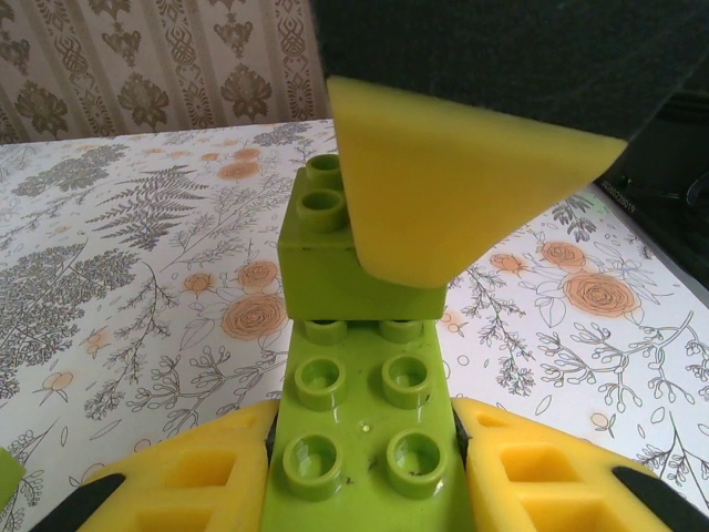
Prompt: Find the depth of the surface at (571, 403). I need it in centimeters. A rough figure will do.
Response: about 19 centimeters

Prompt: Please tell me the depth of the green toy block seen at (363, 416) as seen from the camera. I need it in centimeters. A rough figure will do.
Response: about 8 centimeters

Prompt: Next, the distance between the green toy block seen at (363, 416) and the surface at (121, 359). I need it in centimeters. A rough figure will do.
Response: about 21 centimeters

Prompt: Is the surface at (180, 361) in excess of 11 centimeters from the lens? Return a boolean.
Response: true

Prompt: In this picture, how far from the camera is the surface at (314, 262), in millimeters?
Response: about 79 millimeters

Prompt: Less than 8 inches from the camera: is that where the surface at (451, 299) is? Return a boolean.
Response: false

